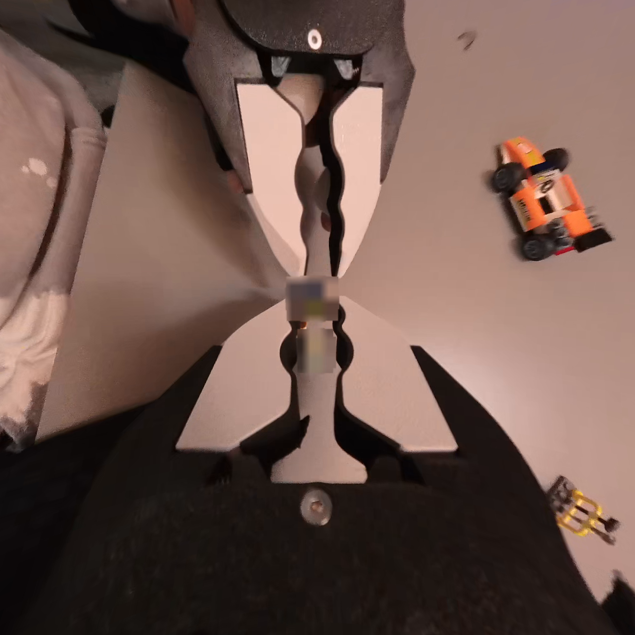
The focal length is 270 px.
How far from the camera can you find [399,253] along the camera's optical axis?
221 mm

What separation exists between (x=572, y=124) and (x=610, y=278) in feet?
0.475

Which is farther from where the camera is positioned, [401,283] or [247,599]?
[401,283]

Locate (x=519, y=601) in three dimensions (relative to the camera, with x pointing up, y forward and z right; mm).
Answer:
(-42, 39, 29)

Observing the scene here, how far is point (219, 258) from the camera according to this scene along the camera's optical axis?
210mm

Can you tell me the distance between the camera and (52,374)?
0.191 metres

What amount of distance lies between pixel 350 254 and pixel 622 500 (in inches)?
11.16

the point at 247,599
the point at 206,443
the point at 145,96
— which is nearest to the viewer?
the point at 247,599

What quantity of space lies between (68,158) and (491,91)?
364mm

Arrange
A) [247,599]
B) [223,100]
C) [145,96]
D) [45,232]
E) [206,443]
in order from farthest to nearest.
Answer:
[145,96]
[45,232]
[223,100]
[206,443]
[247,599]

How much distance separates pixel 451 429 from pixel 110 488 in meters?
0.078

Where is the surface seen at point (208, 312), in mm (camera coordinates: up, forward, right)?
(3, 205, -83)

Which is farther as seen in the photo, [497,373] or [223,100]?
[497,373]

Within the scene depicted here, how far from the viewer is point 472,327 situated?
8.54 inches

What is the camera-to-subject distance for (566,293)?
226 millimetres

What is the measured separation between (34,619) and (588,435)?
312mm

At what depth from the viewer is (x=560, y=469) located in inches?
8.15

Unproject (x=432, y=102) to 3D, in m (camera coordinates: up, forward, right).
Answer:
(0.192, 0.241, 0.102)

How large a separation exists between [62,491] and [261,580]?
205 mm

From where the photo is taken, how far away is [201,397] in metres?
0.076

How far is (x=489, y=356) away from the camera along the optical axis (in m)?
0.215

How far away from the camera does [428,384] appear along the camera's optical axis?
80 millimetres

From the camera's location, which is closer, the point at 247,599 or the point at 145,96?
the point at 247,599
